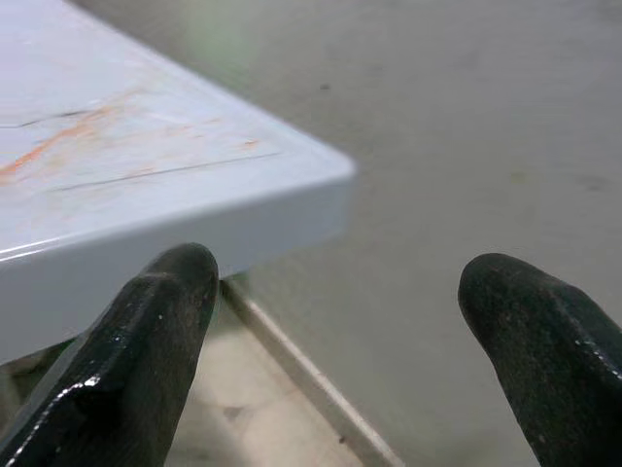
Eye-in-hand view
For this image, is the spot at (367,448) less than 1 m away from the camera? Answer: yes
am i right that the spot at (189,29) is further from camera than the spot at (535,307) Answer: yes
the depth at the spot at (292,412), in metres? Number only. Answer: 0.866
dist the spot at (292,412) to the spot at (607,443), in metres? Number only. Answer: 0.886
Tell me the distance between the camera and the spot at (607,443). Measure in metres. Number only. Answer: 0.060
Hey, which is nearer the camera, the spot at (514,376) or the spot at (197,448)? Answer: spot at (514,376)
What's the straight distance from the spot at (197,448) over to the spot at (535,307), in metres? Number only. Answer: 0.862
